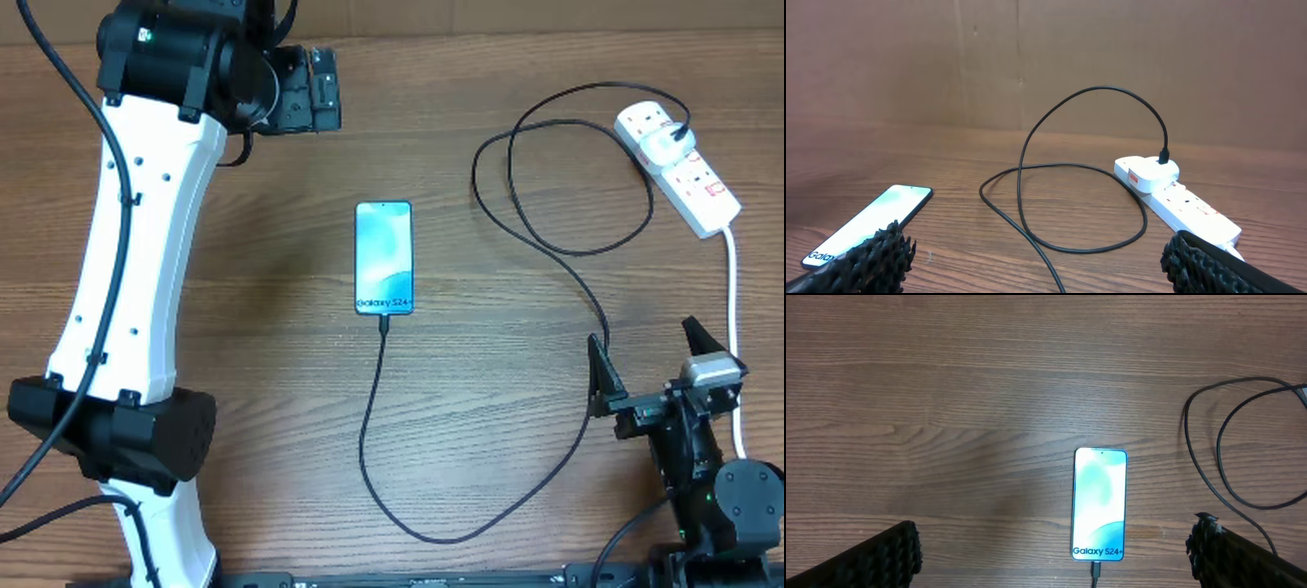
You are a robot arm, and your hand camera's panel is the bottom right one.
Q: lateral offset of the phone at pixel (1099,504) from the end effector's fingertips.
Right: 7.4 cm
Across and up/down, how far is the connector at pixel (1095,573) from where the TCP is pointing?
Right: 6.9 cm; down: 25.8 cm
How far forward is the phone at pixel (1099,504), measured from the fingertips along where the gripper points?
22.5 cm
